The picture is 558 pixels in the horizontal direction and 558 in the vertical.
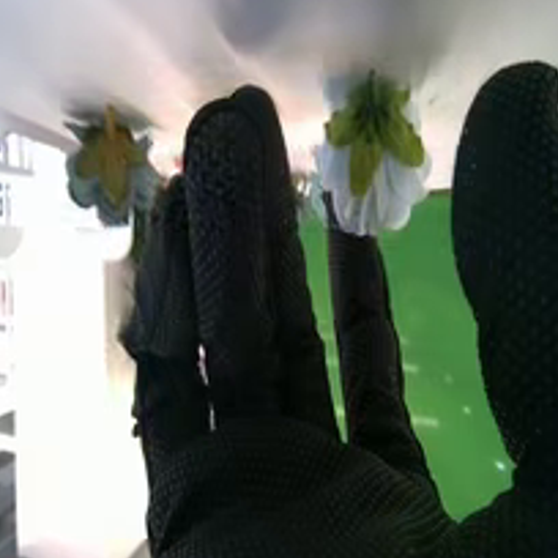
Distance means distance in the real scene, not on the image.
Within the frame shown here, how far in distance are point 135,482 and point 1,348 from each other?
7.030ft

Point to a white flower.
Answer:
(370, 176)

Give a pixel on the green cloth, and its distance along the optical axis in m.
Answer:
(444, 340), 1.190 m

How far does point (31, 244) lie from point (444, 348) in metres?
3.216

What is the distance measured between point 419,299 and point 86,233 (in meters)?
2.626

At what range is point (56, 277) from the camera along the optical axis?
267.7 cm

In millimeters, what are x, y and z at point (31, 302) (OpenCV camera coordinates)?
(-2182, 115, 2719)

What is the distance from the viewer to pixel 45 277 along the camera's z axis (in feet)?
8.833

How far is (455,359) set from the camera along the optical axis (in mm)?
1183

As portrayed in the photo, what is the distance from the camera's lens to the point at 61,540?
270.0 centimetres

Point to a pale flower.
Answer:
[110,168]

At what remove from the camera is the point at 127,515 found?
287.0cm

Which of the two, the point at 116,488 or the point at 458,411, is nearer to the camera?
the point at 458,411

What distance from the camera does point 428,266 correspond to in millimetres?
1200

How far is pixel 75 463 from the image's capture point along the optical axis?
8.775ft

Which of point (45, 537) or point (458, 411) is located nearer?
point (458, 411)

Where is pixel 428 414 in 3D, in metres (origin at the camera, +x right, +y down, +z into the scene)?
(0.585, 0.299, 1.206)

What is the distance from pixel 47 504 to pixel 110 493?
56.4 cm

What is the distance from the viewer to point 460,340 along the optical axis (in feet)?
3.866
